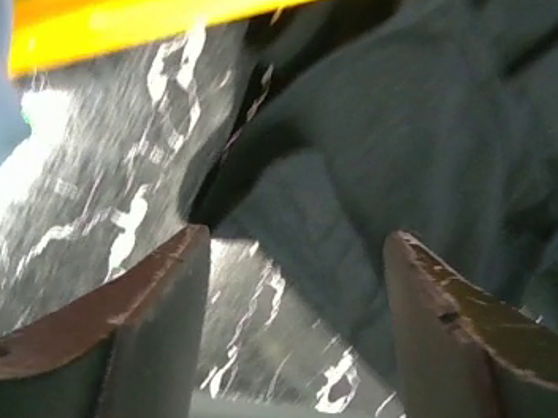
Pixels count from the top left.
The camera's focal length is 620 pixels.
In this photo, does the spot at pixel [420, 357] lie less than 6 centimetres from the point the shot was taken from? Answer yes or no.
No.
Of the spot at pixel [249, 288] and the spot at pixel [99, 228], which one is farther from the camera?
It would be the spot at pixel [249, 288].
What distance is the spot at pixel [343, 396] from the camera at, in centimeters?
Approximately 38.0 centimetres.
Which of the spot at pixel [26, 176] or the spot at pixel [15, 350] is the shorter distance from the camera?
Looks like the spot at pixel [15, 350].
